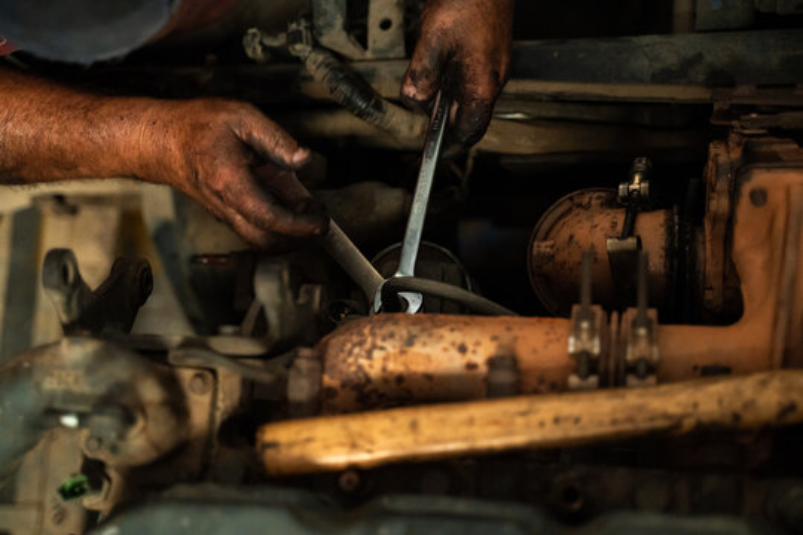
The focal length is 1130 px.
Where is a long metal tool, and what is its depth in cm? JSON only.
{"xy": [421, 201], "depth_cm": 102.6}
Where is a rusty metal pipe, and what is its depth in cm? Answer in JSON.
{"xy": [437, 358], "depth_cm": 84.9}
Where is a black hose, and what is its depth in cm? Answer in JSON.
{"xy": [443, 293], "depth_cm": 96.3}
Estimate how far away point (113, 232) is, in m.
1.14
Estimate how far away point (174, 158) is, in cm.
103.1
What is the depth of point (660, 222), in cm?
97.9
